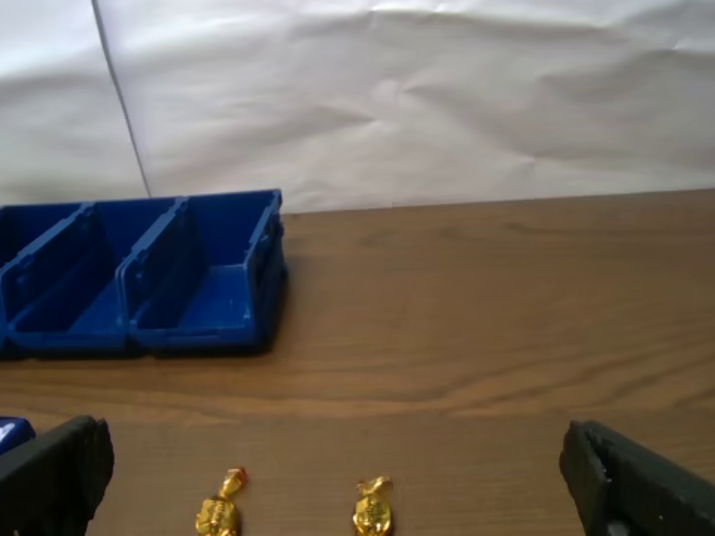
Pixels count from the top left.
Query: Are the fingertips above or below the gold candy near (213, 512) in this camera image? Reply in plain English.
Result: The fingertips appear above the gold candy near (213, 512) in the camera image.
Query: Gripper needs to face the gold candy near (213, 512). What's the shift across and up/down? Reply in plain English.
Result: Just 7.2cm to the left and 16.9cm down.
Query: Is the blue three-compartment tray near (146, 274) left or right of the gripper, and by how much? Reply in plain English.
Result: Something like 15.9cm to the left.
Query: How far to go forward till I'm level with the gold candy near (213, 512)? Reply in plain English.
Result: 9.7cm.
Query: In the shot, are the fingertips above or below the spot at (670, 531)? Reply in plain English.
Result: In the shot, the fingertips are above the spot at (670, 531).
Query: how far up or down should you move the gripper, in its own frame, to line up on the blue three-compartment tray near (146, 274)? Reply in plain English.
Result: Move the gripper 11.0cm down.
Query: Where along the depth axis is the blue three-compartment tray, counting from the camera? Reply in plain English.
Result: Looks like 38.5cm.
